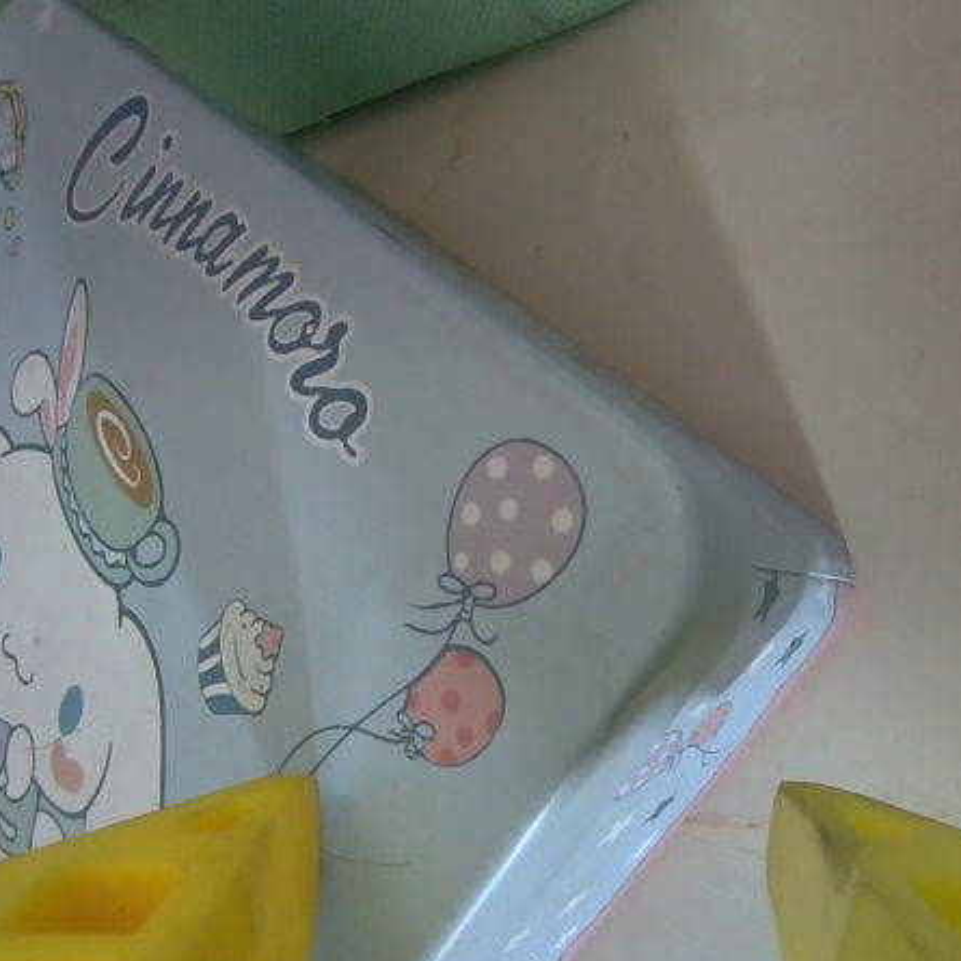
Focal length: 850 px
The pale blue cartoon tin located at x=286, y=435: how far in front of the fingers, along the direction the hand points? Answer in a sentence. The approach depth from the fingertips to the pale blue cartoon tin located at x=286, y=435 is about 1.0 in.
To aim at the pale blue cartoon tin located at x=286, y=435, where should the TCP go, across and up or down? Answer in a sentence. Before approaching the pale blue cartoon tin located at x=286, y=435, the arm must first move 1.3 in to the left and 1.4 in up.
